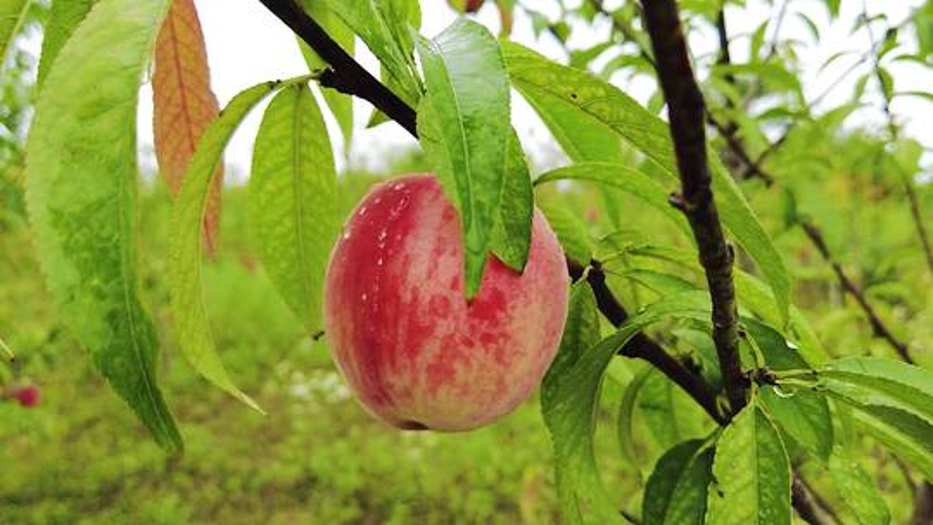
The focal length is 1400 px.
<question>How far away from the viewer does the surface at (142, 21) sit? A rough figure will do.</question>
<answer>roughly 34 centimeters</answer>
<question>What distance is there between the surface at (142, 21) and the peach near (434, 315)? A rough figure will do.</question>
<answer>roughly 12 centimeters</answer>
<question>Please tell me whether the surface at (576, 88) or the surface at (116, 101) is farther from the camera.</question>
<answer>the surface at (576, 88)</answer>
<question>Compared with the surface at (443, 128), is the peach near (434, 315) closer to the camera?</question>
<answer>no</answer>
<question>Could you estimate how far the green leaf near (192, 240) is from the camera? A rough figure will do.</question>
<answer>roughly 39 centimeters</answer>
